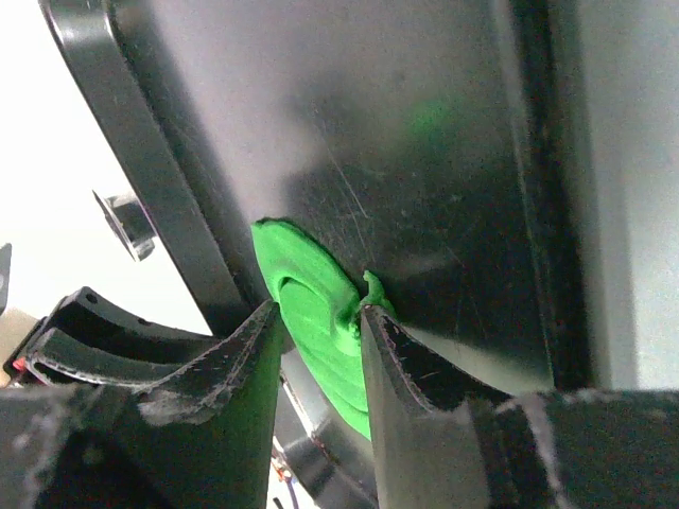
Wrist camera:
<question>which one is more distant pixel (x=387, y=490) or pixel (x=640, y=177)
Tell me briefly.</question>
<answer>Pixel (x=387, y=490).</answer>
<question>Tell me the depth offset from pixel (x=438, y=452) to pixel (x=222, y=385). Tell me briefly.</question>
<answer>About 2.4 centimeters further away.</answer>
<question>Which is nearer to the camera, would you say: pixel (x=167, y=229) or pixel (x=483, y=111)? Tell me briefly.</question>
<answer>Pixel (x=483, y=111).</answer>
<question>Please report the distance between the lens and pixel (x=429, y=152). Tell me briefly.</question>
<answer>9.4 centimeters from the camera.</answer>
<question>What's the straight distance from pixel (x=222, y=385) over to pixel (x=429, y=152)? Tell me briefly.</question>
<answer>~6.1 centimeters</answer>
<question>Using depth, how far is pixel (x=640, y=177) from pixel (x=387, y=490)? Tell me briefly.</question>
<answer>About 8.2 centimeters.</answer>
